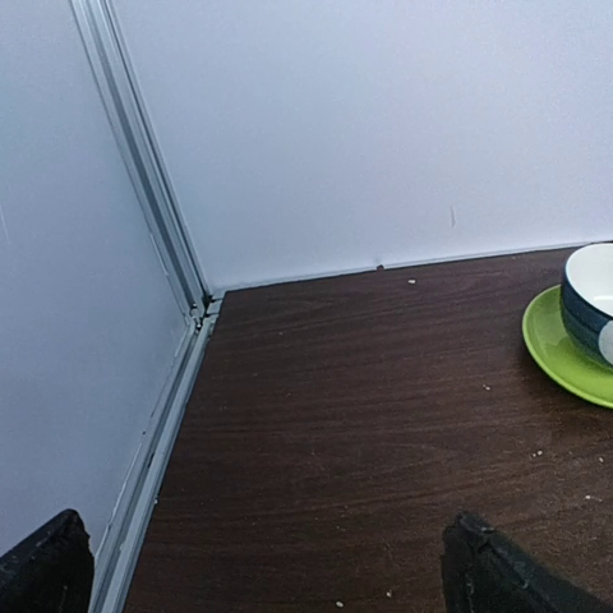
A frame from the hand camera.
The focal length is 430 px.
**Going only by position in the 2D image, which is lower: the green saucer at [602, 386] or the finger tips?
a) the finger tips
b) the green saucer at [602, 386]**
a

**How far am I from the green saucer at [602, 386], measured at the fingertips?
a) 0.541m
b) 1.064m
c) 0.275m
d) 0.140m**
c

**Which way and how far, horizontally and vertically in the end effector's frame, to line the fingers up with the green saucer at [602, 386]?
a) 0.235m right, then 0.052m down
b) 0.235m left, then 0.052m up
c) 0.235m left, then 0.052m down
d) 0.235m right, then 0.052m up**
a

